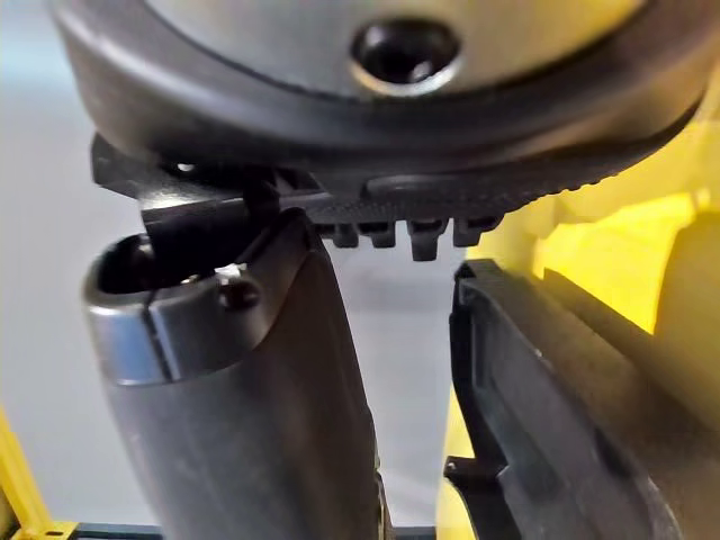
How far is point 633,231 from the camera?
106 mm

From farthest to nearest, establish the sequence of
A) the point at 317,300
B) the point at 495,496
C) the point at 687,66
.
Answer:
1. the point at 495,496
2. the point at 317,300
3. the point at 687,66

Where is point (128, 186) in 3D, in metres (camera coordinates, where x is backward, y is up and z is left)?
(-0.066, 0.017, 0.046)

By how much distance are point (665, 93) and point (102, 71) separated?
8.4cm

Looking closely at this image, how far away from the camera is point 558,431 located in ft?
0.265

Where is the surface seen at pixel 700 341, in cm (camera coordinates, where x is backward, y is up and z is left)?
(-8.8, -1.7, -8.7)

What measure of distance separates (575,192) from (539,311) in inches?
2.19

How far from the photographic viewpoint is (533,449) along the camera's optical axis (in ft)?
0.310

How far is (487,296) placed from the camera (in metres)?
0.103

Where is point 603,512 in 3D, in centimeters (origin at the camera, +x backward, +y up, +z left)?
(-7.0, -4.9, -4.9)

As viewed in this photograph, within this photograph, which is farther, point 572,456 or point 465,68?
point 572,456

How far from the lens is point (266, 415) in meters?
0.060

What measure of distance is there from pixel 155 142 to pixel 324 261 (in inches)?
1.54

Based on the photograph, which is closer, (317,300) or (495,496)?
(317,300)

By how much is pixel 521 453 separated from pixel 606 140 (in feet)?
0.292

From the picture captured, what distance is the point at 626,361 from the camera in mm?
73

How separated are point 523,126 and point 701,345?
0.083 metres

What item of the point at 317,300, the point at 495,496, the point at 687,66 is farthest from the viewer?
the point at 495,496

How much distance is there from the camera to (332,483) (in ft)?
0.246

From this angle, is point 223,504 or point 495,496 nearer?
point 223,504

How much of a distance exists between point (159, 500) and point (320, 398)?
0.034m

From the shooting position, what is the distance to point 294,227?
0.070 meters

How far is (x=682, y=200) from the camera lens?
0.311 ft
